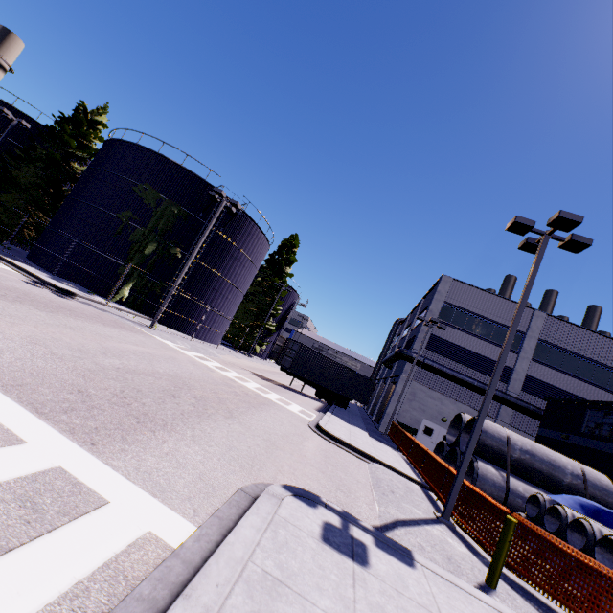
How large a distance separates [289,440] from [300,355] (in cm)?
1482

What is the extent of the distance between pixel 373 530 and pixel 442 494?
6775 mm

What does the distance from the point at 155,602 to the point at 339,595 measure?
2020 mm

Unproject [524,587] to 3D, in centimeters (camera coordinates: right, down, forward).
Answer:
(489, 631, 688)

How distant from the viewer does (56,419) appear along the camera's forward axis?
472 centimetres

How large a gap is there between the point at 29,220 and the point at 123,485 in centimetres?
3417

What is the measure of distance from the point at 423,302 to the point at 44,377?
113ft

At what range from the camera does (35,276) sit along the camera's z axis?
55.9 ft

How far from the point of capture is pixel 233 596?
2783mm

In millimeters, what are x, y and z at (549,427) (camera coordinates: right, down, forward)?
(16574, 8271, 20922)

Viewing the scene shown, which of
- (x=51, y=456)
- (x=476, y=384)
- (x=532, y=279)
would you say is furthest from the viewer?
(x=476, y=384)

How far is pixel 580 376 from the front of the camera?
24953mm

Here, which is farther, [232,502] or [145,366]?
[145,366]

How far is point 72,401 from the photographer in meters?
5.49

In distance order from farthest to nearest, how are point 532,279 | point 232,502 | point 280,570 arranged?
1. point 532,279
2. point 232,502
3. point 280,570

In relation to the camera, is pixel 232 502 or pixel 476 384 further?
pixel 476 384

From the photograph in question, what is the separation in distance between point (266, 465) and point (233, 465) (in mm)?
1063

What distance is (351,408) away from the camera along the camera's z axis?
34.7 m

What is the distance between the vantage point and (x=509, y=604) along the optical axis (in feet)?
18.6

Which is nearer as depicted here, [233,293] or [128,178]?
[128,178]

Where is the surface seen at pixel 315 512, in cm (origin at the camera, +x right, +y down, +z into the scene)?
(15, 349, 518)

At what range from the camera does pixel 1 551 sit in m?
2.48

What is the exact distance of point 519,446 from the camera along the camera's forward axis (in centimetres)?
1369
